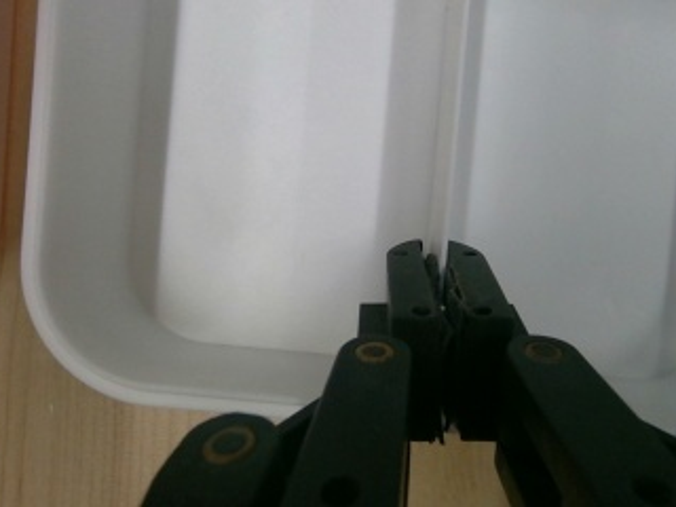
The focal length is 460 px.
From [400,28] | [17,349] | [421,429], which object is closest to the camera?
[421,429]

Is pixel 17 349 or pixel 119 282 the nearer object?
pixel 119 282

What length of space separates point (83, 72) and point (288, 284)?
68 mm

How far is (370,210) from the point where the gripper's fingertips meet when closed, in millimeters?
29

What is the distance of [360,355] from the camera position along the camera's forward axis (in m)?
0.07

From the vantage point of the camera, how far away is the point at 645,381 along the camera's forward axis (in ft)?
0.47

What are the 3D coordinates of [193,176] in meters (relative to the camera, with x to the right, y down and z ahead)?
(-0.039, -0.021, 0.129)

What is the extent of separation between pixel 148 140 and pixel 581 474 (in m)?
0.12

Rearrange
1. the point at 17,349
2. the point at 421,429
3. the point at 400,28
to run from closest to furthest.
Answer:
the point at 421,429
the point at 400,28
the point at 17,349

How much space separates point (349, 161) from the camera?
0.422ft

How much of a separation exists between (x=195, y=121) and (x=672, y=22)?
13.9 centimetres

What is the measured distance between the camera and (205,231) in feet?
0.43

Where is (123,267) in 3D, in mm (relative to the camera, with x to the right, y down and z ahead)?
(-55, 4, 125)

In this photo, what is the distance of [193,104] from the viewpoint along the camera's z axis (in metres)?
0.13

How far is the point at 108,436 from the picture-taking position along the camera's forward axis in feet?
0.47

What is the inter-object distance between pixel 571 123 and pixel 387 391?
0.364 ft

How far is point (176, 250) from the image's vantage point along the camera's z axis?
5.17 inches

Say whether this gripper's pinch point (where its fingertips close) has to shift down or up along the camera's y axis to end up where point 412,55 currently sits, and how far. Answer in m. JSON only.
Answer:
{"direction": "up", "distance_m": 0.062}

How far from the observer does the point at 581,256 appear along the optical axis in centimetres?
13.8

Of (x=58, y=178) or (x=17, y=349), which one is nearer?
(x=58, y=178)

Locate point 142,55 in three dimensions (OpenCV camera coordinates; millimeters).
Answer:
(-49, -50, 121)

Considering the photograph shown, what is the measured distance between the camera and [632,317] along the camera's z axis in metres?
0.14

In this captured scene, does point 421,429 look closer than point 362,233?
Yes

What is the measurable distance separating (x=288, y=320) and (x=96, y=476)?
0.08 meters

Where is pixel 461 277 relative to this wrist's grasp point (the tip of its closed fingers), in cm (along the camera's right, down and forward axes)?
(0.4, -0.3, -2.2)

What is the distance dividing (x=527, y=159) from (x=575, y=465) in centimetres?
10.6

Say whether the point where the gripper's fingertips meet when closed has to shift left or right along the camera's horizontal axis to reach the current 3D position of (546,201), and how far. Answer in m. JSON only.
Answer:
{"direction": "right", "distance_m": 0.044}
